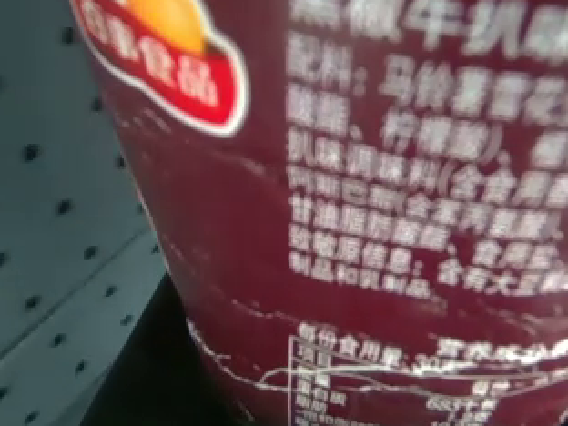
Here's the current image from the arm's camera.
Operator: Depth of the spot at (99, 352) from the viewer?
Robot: 235 millimeters
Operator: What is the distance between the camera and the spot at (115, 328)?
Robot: 237 millimeters
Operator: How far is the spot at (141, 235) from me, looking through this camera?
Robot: 223 millimeters
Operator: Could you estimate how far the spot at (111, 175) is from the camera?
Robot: 196 millimeters
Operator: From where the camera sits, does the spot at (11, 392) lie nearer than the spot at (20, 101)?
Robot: No
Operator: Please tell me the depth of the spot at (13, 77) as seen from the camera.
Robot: 152 millimeters
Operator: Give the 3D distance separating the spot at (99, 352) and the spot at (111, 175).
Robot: 79 millimeters
